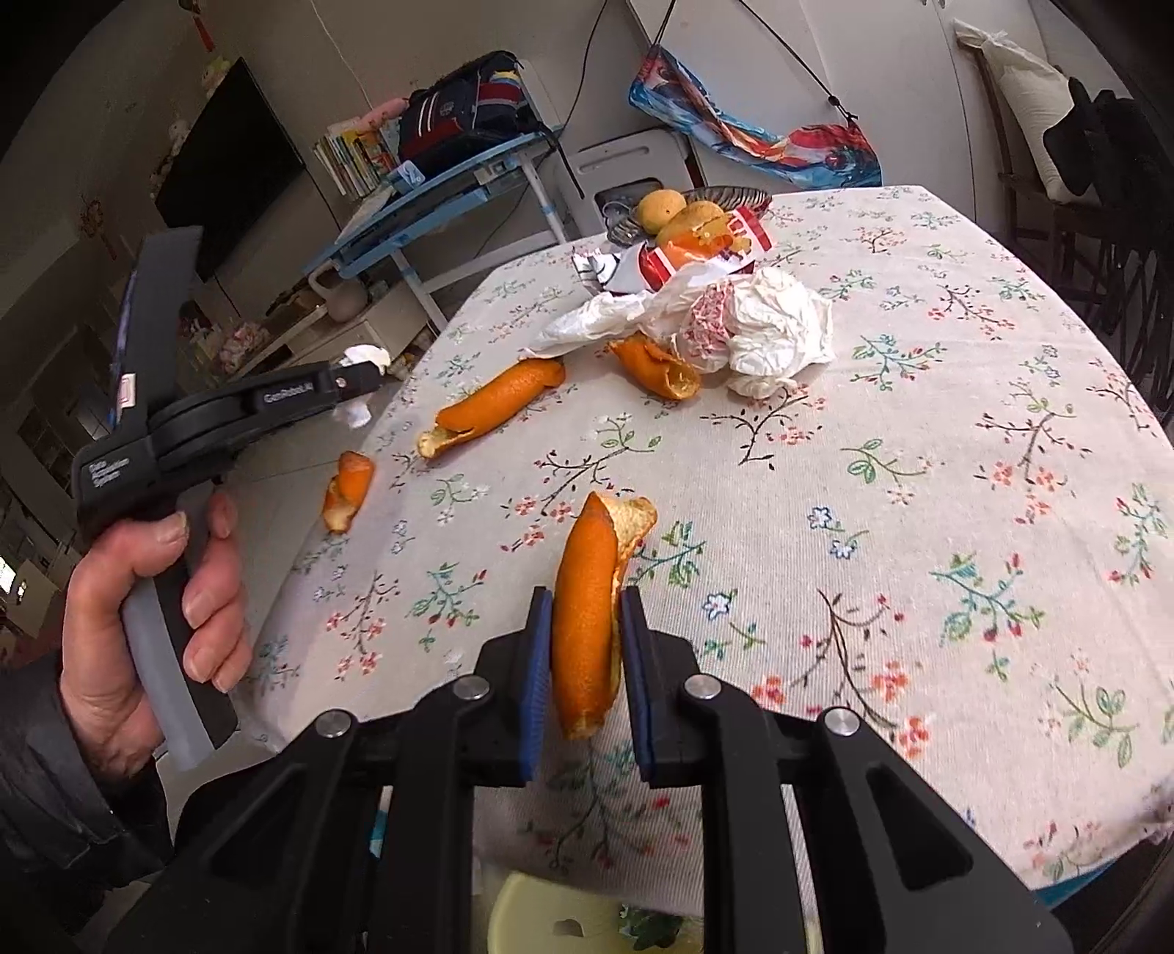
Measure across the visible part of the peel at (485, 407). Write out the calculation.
Real size ≈ 9.8 cm
Edges: (417, 450), (560, 361)
Apparent size = √((560 − 417)² + (450 − 361)²) = 168 px
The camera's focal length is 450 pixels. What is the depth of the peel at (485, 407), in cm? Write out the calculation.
Depth = focal length × real size / apparent size = 450 × 9.8 / 168 = 26.2 cm
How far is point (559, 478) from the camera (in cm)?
20.6
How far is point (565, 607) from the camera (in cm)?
11.5
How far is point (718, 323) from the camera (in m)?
0.185
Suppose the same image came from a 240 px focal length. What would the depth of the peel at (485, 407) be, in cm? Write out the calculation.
Depth = focal length × real size / apparent size = 240 × 9.8 / 168 = 14.0 cm
